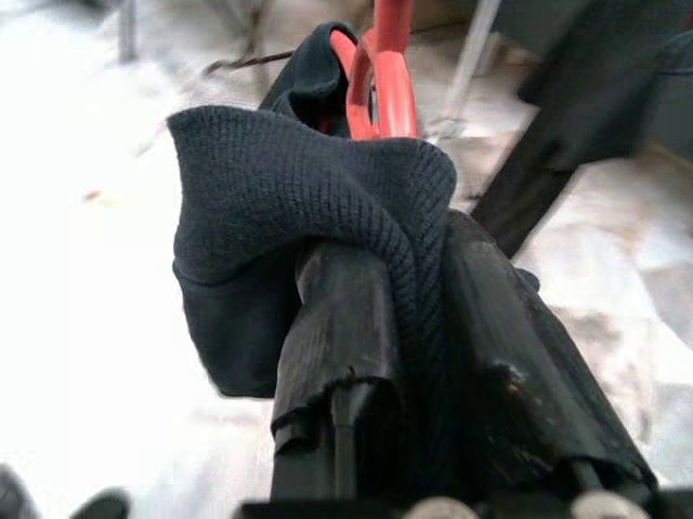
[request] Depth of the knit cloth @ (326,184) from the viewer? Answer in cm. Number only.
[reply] 7.0
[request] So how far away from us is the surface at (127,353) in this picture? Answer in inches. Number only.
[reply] 33.7
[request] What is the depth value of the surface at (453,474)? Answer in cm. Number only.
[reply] 6.1
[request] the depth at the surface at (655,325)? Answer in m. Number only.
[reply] 1.139
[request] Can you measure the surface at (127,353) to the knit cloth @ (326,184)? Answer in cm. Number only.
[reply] 92.4
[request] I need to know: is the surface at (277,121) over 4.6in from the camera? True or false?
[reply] False.
